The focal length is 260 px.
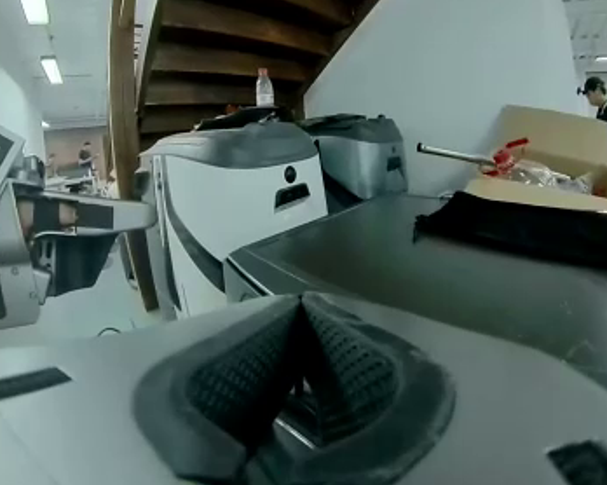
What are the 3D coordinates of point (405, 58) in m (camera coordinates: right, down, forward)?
(0.623, -1.058, 1.237)

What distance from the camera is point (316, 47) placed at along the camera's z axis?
141.6cm

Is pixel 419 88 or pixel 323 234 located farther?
pixel 419 88

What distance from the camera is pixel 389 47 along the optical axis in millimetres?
1259

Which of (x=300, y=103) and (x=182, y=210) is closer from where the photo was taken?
(x=182, y=210)

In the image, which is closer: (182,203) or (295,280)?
(295,280)

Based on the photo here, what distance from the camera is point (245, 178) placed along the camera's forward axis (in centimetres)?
68.4

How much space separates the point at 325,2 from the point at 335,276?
5.215ft

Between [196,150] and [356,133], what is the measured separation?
0.765 metres

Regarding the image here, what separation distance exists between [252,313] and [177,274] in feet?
2.793

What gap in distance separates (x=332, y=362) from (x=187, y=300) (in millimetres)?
860

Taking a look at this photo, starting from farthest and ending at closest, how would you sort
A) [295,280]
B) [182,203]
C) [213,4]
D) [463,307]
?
[213,4], [182,203], [295,280], [463,307]

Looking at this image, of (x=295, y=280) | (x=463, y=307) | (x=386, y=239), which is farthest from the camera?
(x=386, y=239)

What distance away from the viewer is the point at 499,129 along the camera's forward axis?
41.72 inches

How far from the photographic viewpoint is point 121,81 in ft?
3.757

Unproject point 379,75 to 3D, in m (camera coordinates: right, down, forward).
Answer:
(0.491, -1.027, 1.392)

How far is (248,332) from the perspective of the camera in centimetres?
9.1

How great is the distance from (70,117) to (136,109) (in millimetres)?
4204

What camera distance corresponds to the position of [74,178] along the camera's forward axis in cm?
400.3

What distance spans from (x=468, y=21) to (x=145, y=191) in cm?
178.0

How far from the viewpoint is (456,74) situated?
3.654 feet

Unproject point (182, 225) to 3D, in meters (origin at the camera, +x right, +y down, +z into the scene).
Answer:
(-0.363, -0.037, 0.763)

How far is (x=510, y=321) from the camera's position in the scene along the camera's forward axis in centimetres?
22.9
